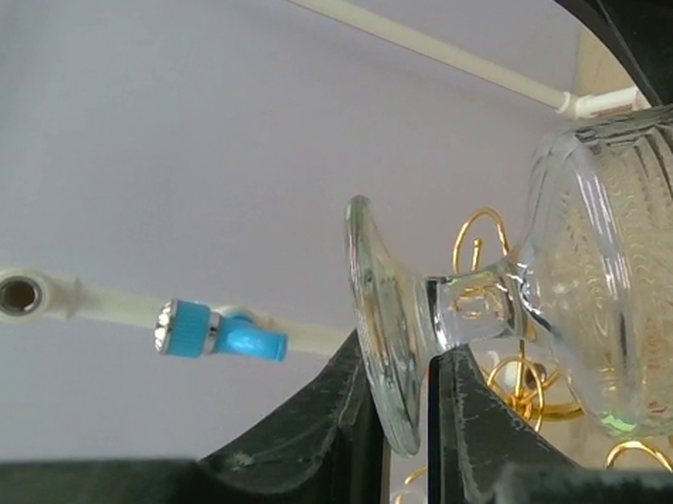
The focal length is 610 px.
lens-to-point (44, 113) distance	27 in.
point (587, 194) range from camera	4 in.
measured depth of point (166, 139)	28 in.
